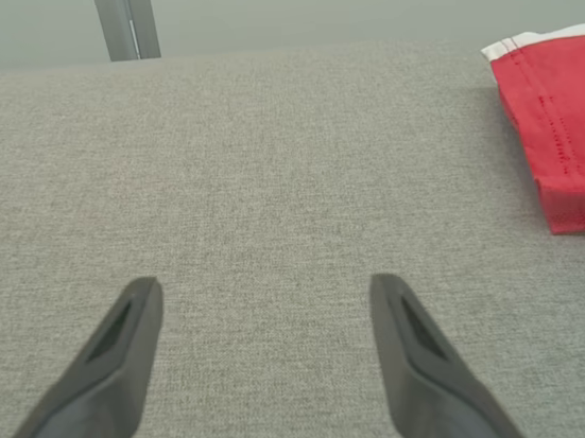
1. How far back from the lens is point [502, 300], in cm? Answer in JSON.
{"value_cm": 20.1}
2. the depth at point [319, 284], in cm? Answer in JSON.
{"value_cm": 20.6}
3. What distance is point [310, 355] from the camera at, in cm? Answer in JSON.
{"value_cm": 18.3}
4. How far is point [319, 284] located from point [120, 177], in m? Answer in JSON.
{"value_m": 0.123}
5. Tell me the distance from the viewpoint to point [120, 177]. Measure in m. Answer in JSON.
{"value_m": 0.262}
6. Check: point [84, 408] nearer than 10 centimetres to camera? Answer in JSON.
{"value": true}
